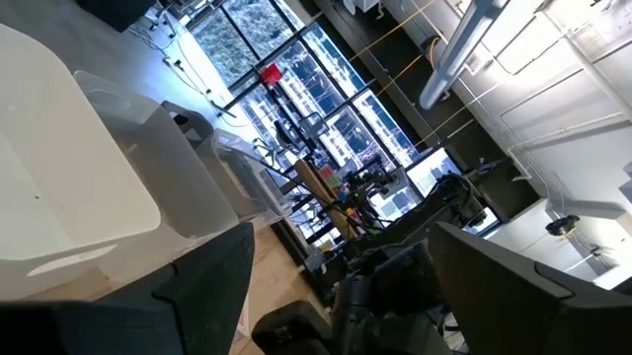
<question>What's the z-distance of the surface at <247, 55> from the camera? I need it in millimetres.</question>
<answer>Somewhere near 4832 millimetres.</answer>
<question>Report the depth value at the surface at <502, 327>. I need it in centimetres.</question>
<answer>Roughly 7.2 centimetres from the viewpoint.</answer>
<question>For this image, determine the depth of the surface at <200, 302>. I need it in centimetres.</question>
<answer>That's 6.7 centimetres.</answer>
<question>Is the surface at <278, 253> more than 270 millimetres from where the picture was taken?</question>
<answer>Yes</answer>
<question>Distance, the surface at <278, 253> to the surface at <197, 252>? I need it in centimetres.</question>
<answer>Straight line: 62.0 centimetres.</answer>
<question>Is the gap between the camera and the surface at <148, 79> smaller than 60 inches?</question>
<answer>No</answer>
